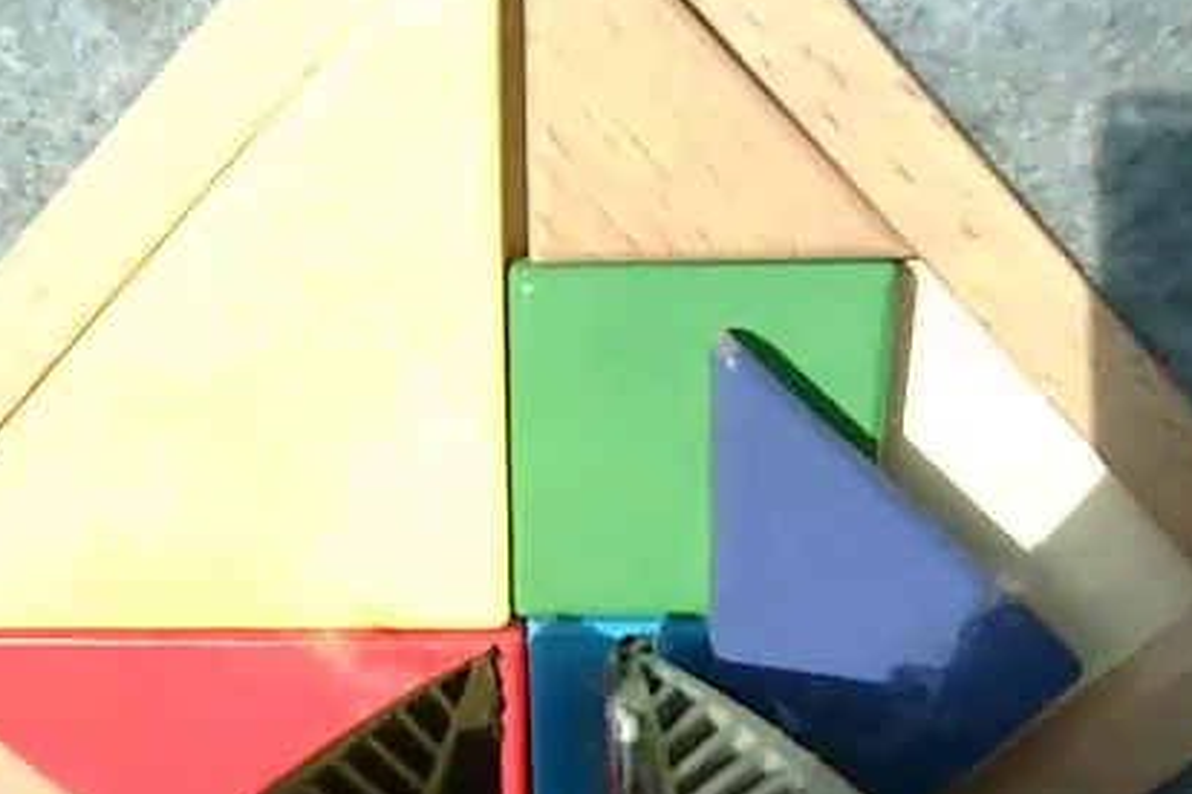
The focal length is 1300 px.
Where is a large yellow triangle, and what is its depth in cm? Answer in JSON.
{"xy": [235, 402], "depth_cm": 12.4}
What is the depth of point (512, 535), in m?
0.129
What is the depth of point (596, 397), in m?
0.123
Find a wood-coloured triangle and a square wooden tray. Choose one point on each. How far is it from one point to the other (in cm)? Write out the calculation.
Wood-coloured triangle: pixel (653, 116), depth ≈ 11.4 cm
Square wooden tray: pixel (119, 238), depth ≈ 11.9 cm
Difference across the image ≈ 4.9 cm
Depth difference = 11.9 - 11.4 = 0.5 cm
Straight-line distance = √(difference across the image² + depth difference²) = √(4.9² + 0.5²) = 4.9 cm
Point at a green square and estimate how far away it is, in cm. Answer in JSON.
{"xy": [610, 446], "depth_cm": 12.4}
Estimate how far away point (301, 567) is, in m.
0.130
